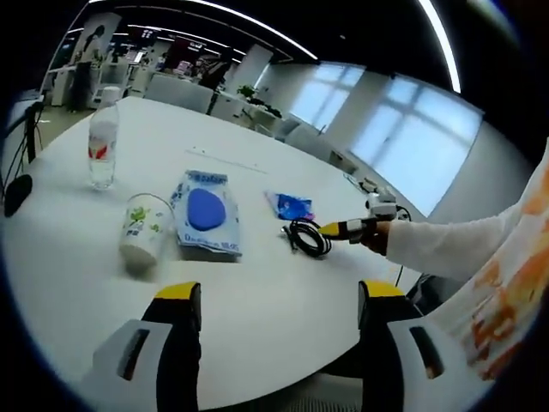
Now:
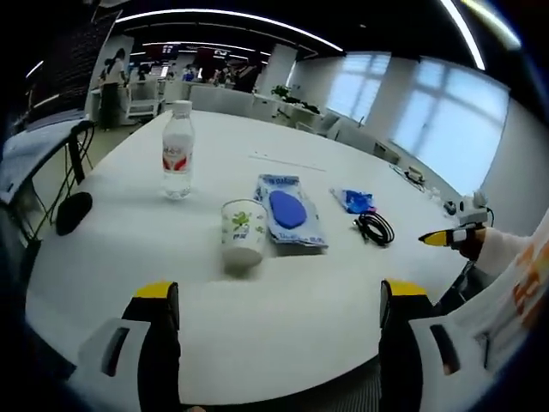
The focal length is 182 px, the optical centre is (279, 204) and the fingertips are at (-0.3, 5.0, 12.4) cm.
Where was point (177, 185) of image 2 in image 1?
[101, 175]
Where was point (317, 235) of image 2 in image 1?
[232, 241]
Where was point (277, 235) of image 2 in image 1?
[181, 236]
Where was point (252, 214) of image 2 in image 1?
[151, 210]
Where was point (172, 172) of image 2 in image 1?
[95, 161]
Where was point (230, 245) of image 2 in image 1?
[123, 242]
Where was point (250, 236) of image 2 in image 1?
[142, 234]
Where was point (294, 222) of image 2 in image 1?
[209, 224]
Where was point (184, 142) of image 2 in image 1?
[108, 129]
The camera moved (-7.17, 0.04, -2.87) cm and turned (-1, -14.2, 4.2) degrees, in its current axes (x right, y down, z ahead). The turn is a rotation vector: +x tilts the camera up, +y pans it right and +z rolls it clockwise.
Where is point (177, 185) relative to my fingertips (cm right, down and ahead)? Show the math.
In image 1: (101, 175)
Lens distortion: too large to triangulate
Estimated depth ≈ 28.4 cm
Right of the camera ≈ -17.9 cm
Down from the camera ≈ -3.3 cm
From the fingertips = (right, down, depth) - fingertips = (-17.9, -3.3, 28.4) - (-0.3, 5.0, 12.4) = (-17.6, -8.3, 16.0) cm
If I closed now, would that point be between the fingertips? no
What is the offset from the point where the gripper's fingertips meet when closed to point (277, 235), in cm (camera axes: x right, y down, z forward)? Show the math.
In image 1: (181, 236)
Lens distortion: too large to triangulate
Estimated depth ≈ 28.7 cm
Right of the camera = (x - centre x) · depth / focal length = (277 - 279) · 28.7 / 182 = -0.3 cm
Down from the camera = (y - centre y) · depth / focal length = (235 - 204) · 28.7 / 182 = 4.9 cm
From the fingertips = (right, down, depth) - fingertips = (-0.3, 4.9, 28.7) - (-0.3, 5.0, 12.4) = (0.0, -0.1, 16.3) cm
If I closed now, would that point be between the fingertips? no
